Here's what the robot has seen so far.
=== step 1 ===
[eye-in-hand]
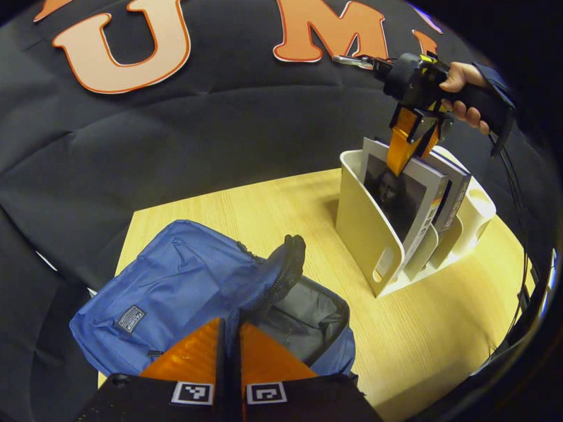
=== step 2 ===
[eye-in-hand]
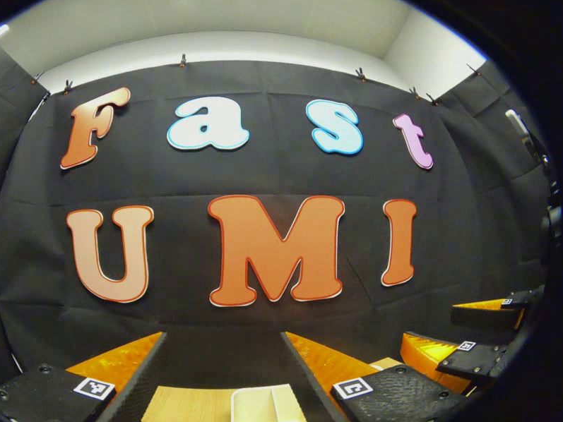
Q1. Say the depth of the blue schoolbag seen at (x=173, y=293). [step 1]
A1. 0.274 m

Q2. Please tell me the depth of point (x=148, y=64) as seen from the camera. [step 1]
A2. 0.314 m

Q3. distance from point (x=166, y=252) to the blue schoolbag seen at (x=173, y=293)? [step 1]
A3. 0.082 m

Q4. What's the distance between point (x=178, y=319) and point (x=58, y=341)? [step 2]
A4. 0.496 m

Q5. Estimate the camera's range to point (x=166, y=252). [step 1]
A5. 0.322 m

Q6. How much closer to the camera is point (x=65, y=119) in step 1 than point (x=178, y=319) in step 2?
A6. 0.191 m

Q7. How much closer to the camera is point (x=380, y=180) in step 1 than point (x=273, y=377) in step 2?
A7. 0.159 m

